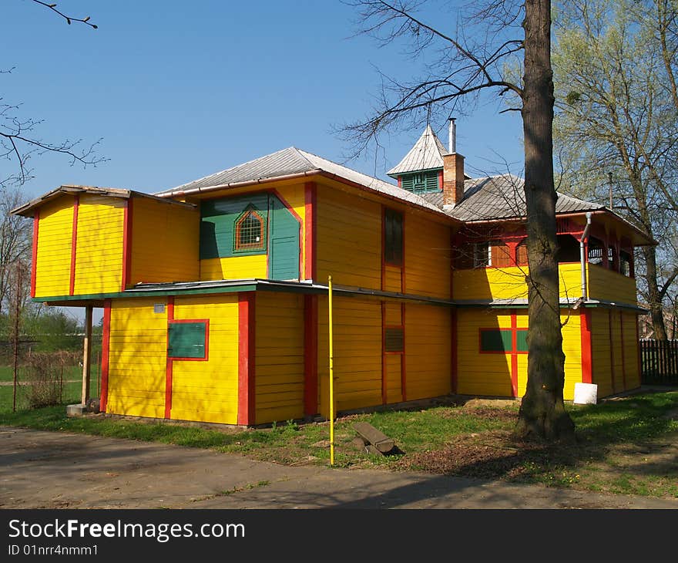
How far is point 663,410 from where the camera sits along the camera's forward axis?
1670cm

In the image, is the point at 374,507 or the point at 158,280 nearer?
the point at 374,507

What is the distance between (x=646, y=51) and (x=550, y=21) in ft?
64.5

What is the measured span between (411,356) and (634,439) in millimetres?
7857

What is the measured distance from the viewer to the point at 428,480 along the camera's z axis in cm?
892

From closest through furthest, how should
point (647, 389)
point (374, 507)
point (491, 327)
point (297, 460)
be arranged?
point (374, 507), point (297, 460), point (491, 327), point (647, 389)

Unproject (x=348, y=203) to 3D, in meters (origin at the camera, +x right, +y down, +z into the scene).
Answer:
(0.25, -2.03, 16.94)

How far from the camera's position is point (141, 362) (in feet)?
50.0

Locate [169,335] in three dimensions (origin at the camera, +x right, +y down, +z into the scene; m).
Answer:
(-3.80, 1.22, 14.70)

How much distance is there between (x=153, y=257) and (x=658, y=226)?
2477cm

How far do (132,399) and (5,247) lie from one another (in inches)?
1526

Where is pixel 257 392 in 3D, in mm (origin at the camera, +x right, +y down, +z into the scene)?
(-1682, 2304, 13523)

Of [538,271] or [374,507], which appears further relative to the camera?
[538,271]

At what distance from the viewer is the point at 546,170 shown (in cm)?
1180

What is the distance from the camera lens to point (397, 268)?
61.9ft

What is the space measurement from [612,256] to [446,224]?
655 centimetres

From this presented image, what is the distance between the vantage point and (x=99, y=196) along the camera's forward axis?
1622cm

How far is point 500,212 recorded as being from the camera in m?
20.5

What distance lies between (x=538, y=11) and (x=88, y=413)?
13.7m

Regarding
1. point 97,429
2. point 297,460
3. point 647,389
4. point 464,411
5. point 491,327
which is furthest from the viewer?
point 647,389

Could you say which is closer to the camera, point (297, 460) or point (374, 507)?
point (374, 507)

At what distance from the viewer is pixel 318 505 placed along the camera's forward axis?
298 inches
